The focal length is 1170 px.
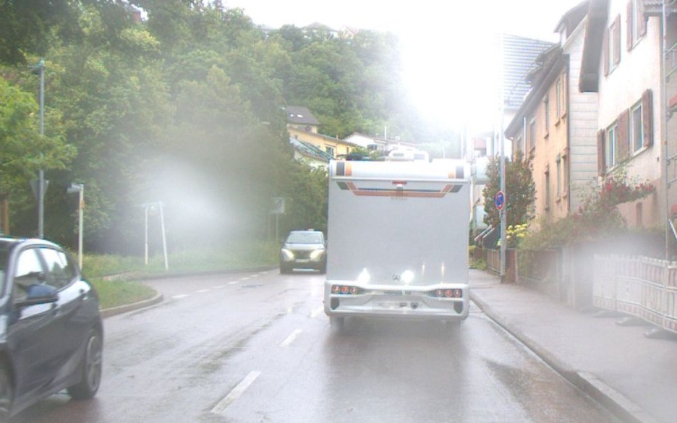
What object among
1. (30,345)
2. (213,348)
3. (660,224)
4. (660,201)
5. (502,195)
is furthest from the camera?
(502,195)

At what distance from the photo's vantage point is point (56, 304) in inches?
375

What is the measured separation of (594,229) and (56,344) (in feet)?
63.3

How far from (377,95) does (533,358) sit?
4.81m

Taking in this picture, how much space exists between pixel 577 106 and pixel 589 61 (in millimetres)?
5446

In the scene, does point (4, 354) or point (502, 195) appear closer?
point (4, 354)

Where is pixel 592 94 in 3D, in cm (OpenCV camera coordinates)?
(881, -386, 4035)

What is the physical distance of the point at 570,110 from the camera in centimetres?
4047

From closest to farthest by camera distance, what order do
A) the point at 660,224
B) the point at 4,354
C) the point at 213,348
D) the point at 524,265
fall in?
the point at 4,354 → the point at 213,348 → the point at 660,224 → the point at 524,265

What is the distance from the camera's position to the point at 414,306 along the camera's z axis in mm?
17443

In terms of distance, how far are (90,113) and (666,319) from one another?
45830 millimetres

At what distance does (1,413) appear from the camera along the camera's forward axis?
8.30 metres

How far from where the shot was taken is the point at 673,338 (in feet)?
55.2

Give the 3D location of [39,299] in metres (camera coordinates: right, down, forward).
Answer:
(-2.36, 0.66, 9.23)

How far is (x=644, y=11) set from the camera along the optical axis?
26.8 m

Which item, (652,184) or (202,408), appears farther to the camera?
(652,184)

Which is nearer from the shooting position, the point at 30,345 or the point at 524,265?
the point at 30,345

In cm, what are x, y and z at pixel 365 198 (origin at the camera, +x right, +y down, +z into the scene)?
(41, -19, 1760)

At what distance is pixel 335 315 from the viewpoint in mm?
17593

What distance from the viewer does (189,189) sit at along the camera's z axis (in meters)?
50.3

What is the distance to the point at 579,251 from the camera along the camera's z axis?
24.1 metres

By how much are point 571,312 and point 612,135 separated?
12471 millimetres

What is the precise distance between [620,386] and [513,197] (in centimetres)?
3407
